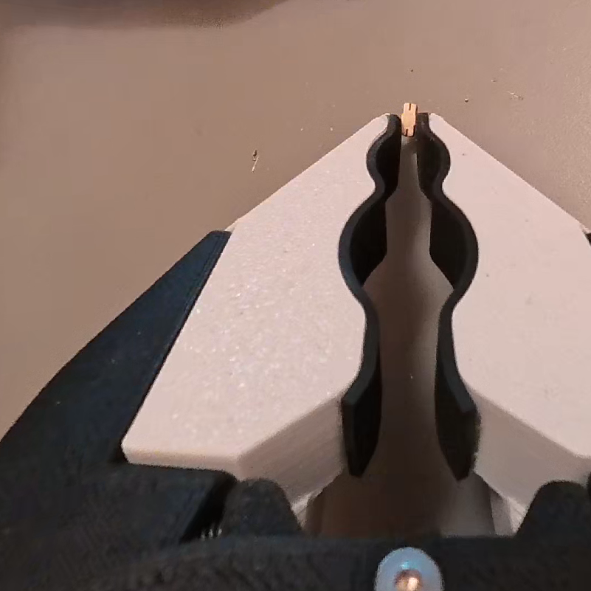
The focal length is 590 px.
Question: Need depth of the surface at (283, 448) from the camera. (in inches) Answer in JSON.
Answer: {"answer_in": 2.8}

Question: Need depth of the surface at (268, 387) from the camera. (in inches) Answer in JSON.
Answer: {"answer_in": 3.0}

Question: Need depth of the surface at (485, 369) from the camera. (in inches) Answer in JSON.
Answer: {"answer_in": 2.9}

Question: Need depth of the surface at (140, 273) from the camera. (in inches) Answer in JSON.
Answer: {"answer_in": 8.0}

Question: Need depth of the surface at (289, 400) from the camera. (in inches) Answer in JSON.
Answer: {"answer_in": 2.9}

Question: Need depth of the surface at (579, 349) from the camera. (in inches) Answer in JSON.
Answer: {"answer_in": 2.9}

